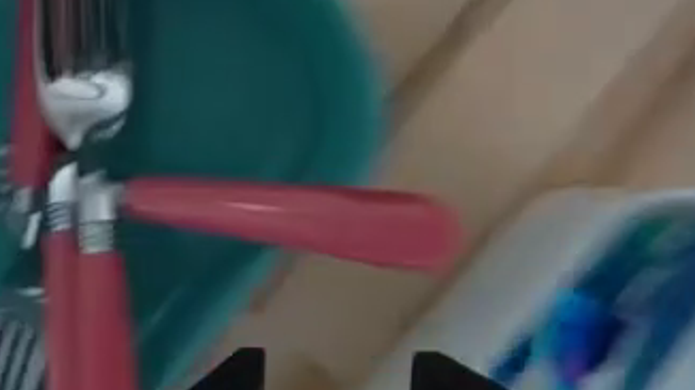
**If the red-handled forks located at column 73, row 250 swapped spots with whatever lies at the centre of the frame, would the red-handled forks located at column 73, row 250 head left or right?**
Right

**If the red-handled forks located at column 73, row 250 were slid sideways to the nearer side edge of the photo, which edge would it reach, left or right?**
Left

